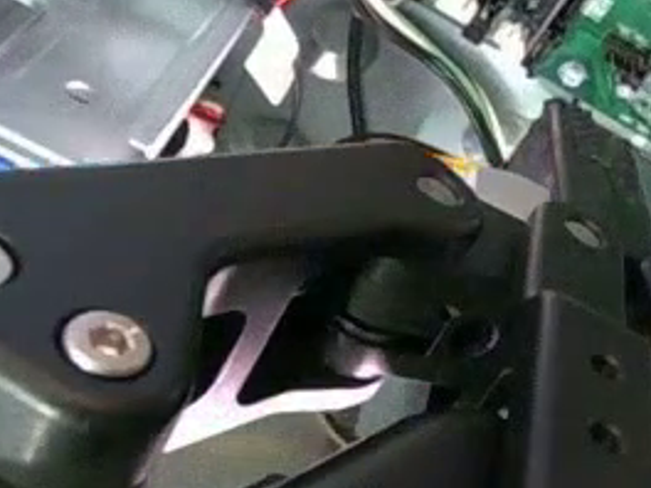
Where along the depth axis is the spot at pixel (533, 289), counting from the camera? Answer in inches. 4.3 in
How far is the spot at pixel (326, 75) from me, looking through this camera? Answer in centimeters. 33.2 cm
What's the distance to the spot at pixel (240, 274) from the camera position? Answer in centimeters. 9.9 cm
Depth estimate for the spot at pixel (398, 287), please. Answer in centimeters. 11.6 cm
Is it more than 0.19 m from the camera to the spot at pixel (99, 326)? nope
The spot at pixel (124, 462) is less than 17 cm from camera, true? yep
